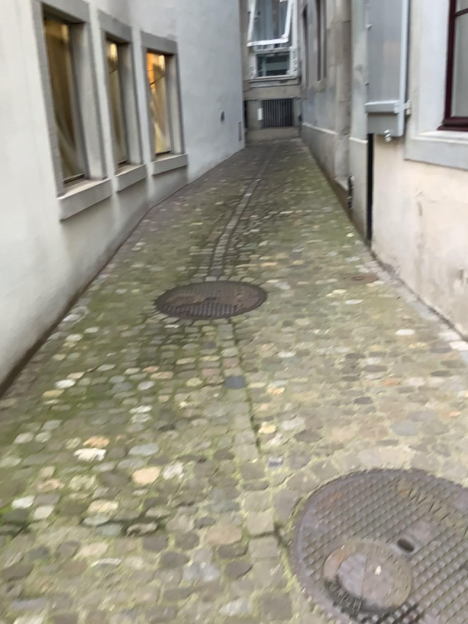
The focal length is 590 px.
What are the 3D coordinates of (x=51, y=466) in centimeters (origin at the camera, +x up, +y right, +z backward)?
(-62, -74, -241)

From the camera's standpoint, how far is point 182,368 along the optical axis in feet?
10.1

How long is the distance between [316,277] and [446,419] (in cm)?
184

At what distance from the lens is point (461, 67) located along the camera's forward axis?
3.46 meters

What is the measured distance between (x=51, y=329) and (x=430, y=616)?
102 inches

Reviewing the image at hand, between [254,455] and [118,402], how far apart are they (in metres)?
0.78

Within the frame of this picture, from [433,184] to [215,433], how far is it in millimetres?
1904

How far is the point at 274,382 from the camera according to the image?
2.87 meters

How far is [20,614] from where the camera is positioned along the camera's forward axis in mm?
1789

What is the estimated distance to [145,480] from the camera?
7.51ft

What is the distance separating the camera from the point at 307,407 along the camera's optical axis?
2657mm

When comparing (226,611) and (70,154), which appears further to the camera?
(70,154)

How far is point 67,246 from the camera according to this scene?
153 inches

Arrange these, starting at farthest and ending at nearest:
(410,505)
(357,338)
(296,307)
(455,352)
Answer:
(296,307), (357,338), (455,352), (410,505)

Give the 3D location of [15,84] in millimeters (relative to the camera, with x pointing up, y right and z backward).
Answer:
(1185, -1141, -3036)

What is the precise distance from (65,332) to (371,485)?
2.11 m

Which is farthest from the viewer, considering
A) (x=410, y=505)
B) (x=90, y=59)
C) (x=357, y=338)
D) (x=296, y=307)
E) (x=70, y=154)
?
(x=90, y=59)

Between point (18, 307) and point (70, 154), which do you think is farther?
point (70, 154)

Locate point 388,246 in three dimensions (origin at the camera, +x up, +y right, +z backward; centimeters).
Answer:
(47, 109, -420)

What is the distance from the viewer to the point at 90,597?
1.82 metres

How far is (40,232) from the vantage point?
11.1 ft

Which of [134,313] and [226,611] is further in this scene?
[134,313]

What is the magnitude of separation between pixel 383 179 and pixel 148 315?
191 cm
